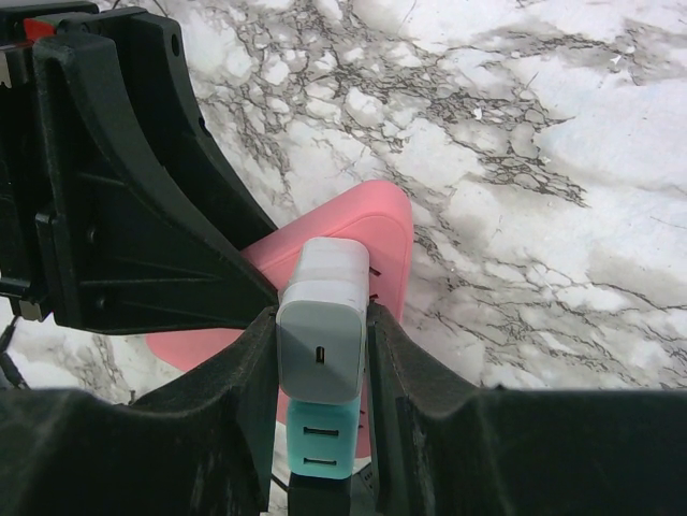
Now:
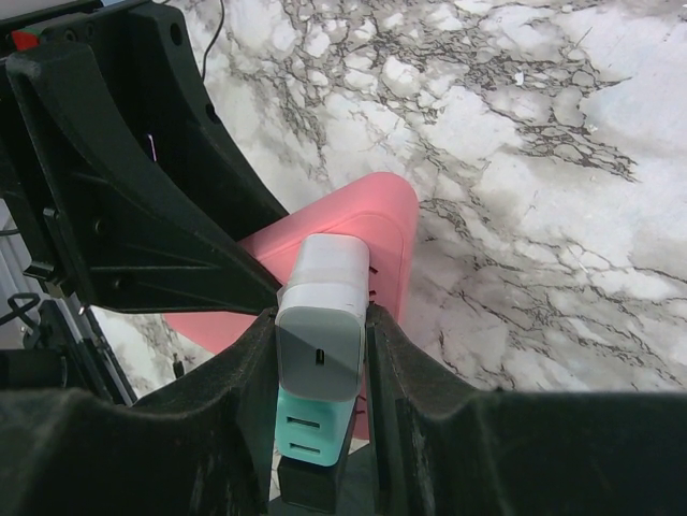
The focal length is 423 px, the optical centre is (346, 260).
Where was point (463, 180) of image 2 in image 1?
[431, 206]
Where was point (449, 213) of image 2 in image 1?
[420, 237]
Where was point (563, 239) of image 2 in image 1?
[528, 259]
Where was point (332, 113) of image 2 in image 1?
[294, 140]
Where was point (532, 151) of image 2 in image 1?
[495, 179]
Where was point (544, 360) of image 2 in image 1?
[520, 373]
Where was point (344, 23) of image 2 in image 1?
[303, 53]
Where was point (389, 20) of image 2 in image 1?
[349, 54]
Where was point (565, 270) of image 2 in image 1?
[532, 287]
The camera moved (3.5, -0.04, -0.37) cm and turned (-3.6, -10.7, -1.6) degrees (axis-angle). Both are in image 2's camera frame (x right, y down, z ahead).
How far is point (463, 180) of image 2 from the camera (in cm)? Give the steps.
Same point in image 1: (431, 206)
Lens distortion: small
Corrected for the turn = (431, 206) rotated by (3.6, 10.7, 1.6) degrees = (521, 178)
Disparity in x = 521 - 463 = 58 px
Pixels from centre = 521 - 346 = 175 px
Depth = (focal length * move right - pixels from centre * move ahead) / disparity = (423 * 3.5 - 175 * (-0.37)) / 58 = (1480.5 - (-64.75)) / 58 = 1545.25 / 58 = 26.6 cm
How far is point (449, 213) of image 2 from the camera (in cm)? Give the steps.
Same point in image 1: (420, 237)
Lens distortion: small
Corrected for the turn = (420, 237) rotated by (3.6, 10.7, 1.6) degrees = (507, 212)
Disparity in x = 507 - 449 = 58 px
Pixels from centre = 507 - 346 = 161 px
Depth = (focal length * move right - pixels from centre * move ahead) / disparity = (423 * 3.5 - 161 * (-0.37)) / 58 = (1480.5 - (-59.57)) / 58 = 1540.07 / 58 = 26.6 cm
